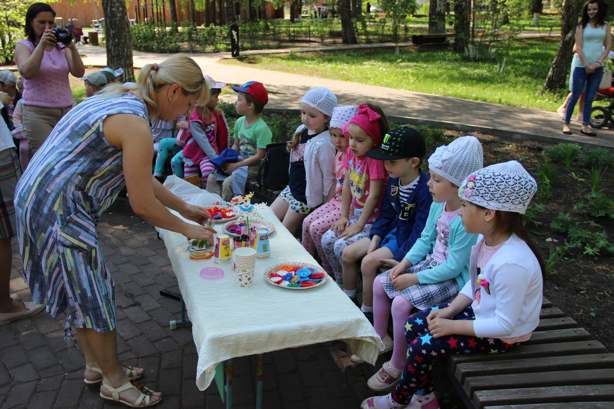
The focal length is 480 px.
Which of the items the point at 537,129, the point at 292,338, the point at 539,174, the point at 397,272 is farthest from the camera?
the point at 537,129

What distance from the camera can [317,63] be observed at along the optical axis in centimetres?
1658

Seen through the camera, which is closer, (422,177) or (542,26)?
(422,177)

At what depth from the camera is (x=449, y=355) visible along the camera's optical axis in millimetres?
2275

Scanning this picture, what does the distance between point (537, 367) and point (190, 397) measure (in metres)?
1.86

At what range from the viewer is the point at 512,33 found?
1557 centimetres

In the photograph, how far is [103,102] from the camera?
7.60ft

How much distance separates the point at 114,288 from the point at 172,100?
1.05m

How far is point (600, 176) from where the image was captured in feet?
15.1

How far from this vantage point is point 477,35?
64.3 feet

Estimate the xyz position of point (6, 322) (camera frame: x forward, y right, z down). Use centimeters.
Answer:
(348, -220, 87)

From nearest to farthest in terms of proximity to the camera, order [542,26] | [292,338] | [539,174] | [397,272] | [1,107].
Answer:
1. [292,338]
2. [397,272]
3. [1,107]
4. [539,174]
5. [542,26]

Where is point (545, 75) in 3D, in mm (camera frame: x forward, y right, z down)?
(13086, 6549, -3549)

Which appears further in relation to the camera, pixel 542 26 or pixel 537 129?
pixel 542 26

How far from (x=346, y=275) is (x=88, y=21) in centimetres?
4513

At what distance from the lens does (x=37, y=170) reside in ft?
7.72

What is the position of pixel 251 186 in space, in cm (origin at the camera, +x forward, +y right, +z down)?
(521, -60, -20)

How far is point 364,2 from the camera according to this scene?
46.8 m

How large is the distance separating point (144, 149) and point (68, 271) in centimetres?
76

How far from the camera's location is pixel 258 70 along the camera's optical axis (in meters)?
14.7

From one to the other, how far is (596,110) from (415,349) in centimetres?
712

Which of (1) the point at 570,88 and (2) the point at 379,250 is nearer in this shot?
(2) the point at 379,250

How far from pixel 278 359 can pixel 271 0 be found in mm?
34393
